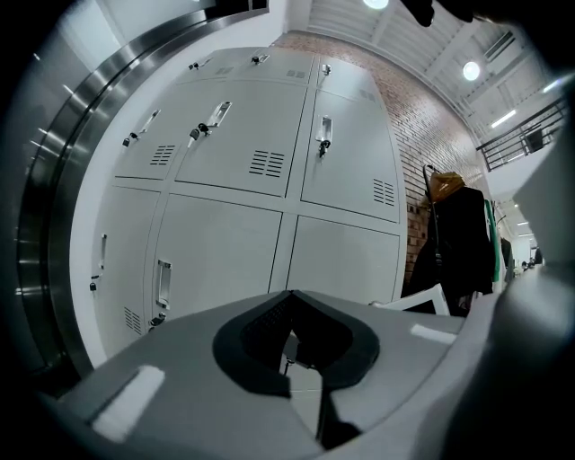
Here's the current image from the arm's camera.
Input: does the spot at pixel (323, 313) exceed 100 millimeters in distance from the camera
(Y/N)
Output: N
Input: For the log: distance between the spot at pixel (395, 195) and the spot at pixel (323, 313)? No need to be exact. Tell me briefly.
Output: Estimated: 368 millimeters.
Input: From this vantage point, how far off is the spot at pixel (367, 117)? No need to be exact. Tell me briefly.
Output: It's about 329 millimeters away.
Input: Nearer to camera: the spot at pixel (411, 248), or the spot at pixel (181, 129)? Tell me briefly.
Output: It's the spot at pixel (181, 129).
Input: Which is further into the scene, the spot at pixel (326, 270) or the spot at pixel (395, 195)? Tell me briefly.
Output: The spot at pixel (395, 195) is further.
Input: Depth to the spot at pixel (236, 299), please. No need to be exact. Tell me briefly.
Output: I'd estimate 228 millimeters.
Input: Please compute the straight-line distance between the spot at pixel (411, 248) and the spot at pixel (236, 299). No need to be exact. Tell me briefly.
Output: Close to 1082 millimeters.
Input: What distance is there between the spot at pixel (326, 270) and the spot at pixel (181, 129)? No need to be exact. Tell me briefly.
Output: That's roughly 512 millimeters.
